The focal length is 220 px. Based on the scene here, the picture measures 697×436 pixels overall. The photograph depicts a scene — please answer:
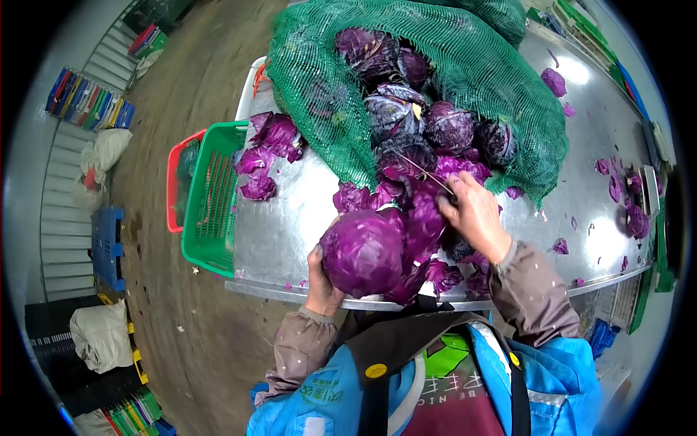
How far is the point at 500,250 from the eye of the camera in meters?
0.228

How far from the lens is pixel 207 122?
1397 millimetres

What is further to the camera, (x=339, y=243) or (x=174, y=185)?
(x=174, y=185)

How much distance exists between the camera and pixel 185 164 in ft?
3.577

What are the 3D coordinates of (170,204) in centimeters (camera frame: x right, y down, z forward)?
(-112.5, -12.2, 114.3)

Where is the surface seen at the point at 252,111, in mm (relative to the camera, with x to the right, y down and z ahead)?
(-246, -307, 522)

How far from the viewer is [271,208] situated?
19.28 inches

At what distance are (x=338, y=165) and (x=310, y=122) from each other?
0.102 metres

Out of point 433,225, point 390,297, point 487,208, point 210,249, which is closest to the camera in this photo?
point 487,208

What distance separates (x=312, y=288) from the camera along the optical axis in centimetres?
32.0

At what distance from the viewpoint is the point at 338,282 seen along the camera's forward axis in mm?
277

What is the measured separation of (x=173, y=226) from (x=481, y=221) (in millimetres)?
1522

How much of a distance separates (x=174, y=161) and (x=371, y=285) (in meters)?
1.471

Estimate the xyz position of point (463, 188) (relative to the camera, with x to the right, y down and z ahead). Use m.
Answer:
(0.157, -0.045, 0.254)

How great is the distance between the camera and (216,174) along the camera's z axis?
3.006 feet

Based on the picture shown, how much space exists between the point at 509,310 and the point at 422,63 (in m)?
0.474

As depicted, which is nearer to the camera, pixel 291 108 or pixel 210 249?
pixel 291 108

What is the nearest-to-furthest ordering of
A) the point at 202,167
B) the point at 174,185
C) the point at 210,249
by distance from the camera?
the point at 202,167, the point at 210,249, the point at 174,185

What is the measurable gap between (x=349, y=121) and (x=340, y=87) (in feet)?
0.224

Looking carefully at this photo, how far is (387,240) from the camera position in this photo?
26.6 centimetres

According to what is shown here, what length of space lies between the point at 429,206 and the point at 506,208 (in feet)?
0.847

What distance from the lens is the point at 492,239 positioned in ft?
0.768

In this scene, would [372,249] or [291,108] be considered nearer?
[372,249]
